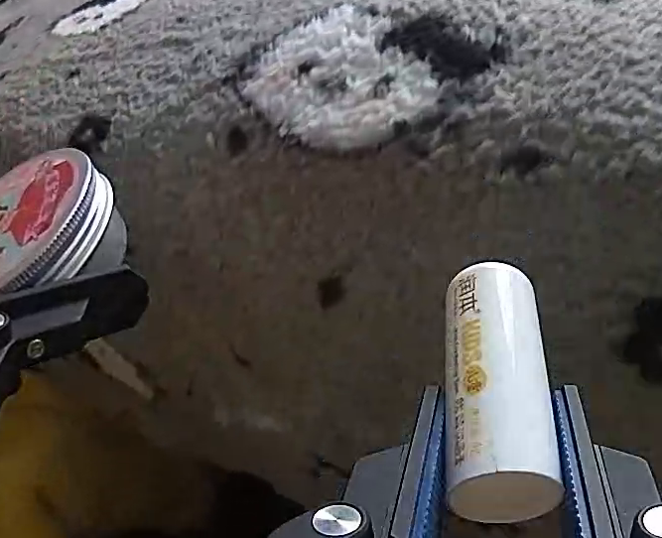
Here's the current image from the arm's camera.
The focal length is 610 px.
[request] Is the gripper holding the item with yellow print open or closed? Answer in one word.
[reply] Open
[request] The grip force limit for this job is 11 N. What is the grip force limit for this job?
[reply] 11 N
[request] I'd like the distance from the camera to the white tube located at [500, 388]. Round it. Write numbers in words.
[reply] ten centimetres
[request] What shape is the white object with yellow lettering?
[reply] A cylinder
[request] From the camera's point of view, which is nearer: the spot at [189, 128] or the spot at [35, 115]?
[reply] the spot at [189, 128]
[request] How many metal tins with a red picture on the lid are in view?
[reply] Just one
